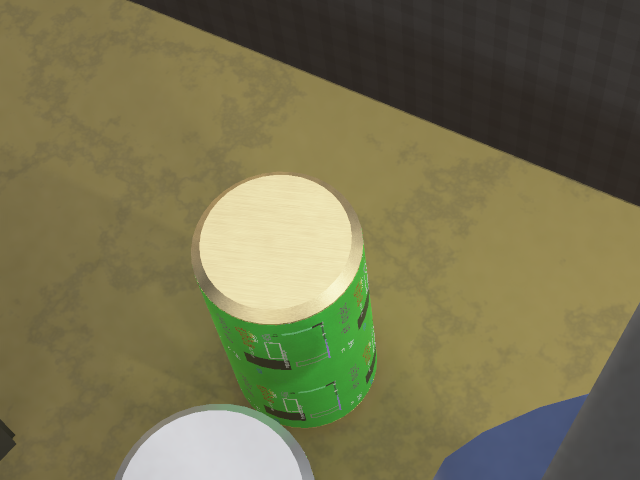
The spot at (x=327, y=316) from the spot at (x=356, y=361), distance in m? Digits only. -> 0.061
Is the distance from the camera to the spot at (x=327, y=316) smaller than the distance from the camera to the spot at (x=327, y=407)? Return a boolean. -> True
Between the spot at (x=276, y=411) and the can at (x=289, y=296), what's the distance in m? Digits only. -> 0.102
